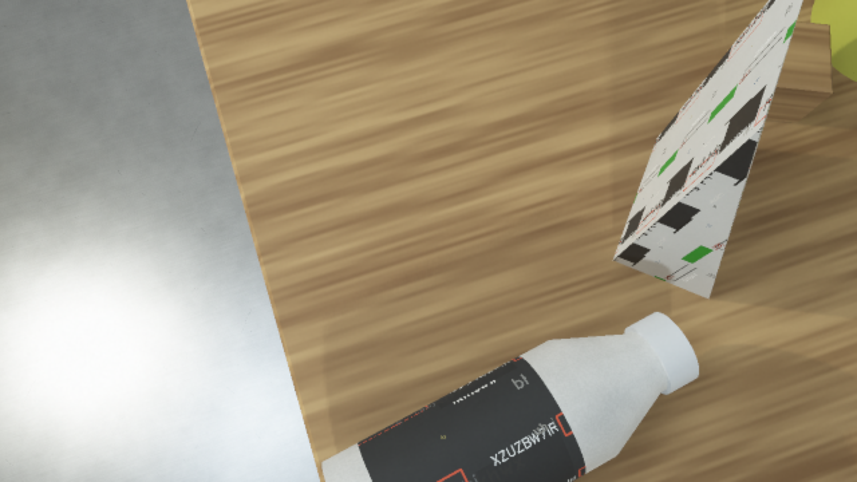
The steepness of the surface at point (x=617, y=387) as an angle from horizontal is 24°.
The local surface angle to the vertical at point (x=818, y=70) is 90°.
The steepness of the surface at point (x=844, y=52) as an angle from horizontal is 90°.
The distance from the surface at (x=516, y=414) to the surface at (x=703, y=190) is 100 mm.
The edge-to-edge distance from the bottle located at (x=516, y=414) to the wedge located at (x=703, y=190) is 23 mm.
